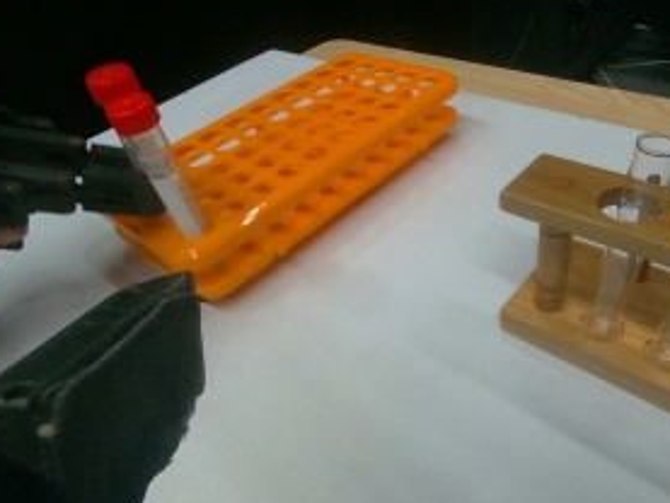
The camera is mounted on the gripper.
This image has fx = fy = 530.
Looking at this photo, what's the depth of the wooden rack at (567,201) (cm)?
Roughly 18.9 centimetres.
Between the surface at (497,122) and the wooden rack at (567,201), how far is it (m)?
My estimate is 0.243 metres.
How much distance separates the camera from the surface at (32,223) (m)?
It's roughly 0.441 metres from the lens.
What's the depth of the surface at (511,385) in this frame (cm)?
About 23.1 centimetres.
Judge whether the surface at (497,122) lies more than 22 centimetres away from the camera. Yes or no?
Yes.
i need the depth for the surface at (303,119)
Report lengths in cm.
That's 37.8 centimetres.
